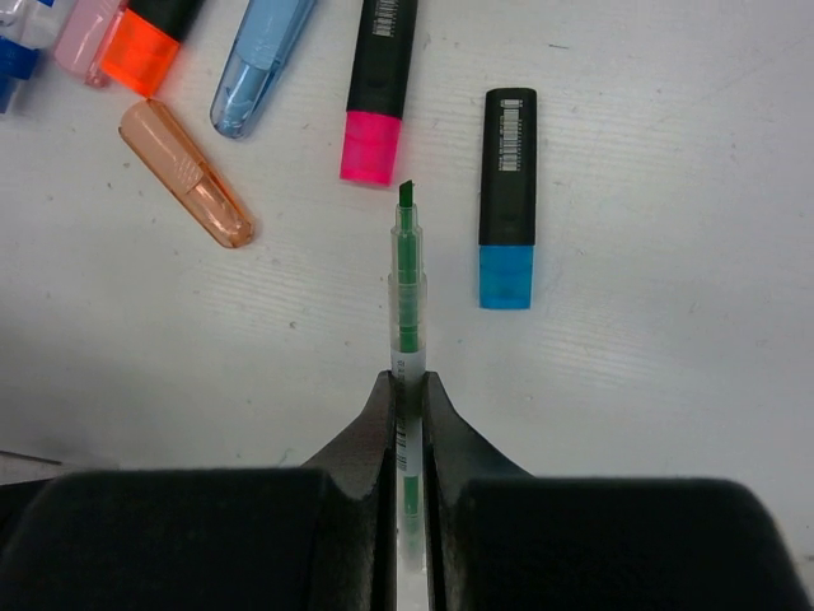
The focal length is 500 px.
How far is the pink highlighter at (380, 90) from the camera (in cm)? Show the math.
Actual size ≈ 2.6 cm
Edge pixels: (350, 86), (404, 94)
Size in the image = √((404 − 350)² + (94 − 86)²) = 55 px
Distance from the camera = focal length × actual size ÷ size in the image = 500 × 2.6 ÷ 55 = 23.6 cm
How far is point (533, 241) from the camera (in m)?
0.242
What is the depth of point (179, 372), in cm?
28.9
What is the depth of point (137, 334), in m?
0.287
